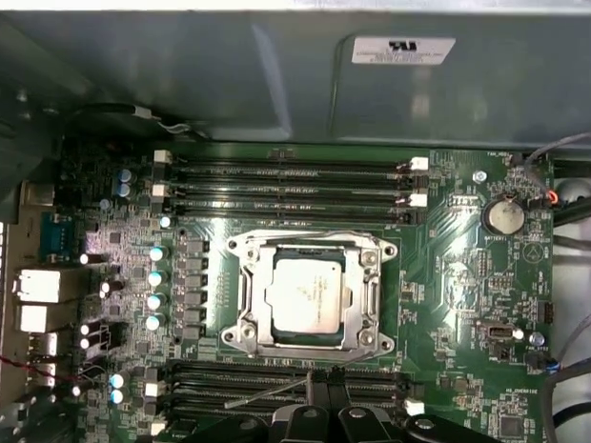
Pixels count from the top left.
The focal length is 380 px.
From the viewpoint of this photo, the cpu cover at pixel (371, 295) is 218 millimeters away.
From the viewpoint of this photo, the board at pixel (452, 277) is 222 millimeters away.
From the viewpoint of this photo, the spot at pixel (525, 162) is 208 millimeters away.
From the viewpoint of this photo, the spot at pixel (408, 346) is 222 millimeters away.
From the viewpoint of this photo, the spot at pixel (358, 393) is 217 millimeters away.
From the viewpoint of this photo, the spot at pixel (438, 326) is 221 millimeters away.
